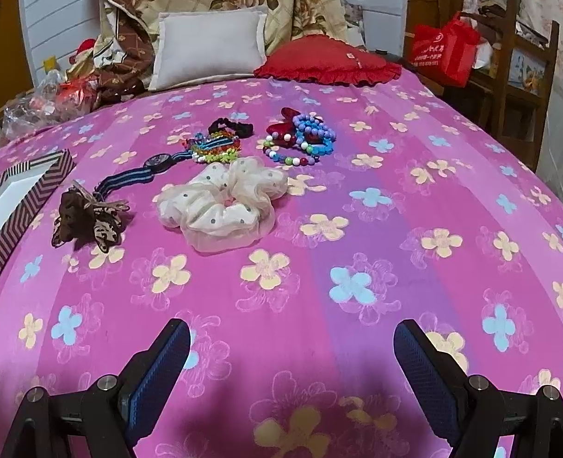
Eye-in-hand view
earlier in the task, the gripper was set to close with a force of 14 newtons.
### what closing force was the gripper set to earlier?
it was set to 14 newtons.

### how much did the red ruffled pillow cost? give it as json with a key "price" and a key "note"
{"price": null, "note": "can't tell the price from a photo"}

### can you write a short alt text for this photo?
a gripper hovers over a flowery bed scattered with hair accessories and jewelry.

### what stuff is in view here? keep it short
scrunchies, beaded bracelets, a striped strap, pillows, a striped box, a red bag, a wooden chair

### So how far away from us is the pink flowered bedspread at (377, 241) in this picture?
roughly 25.3 centimeters

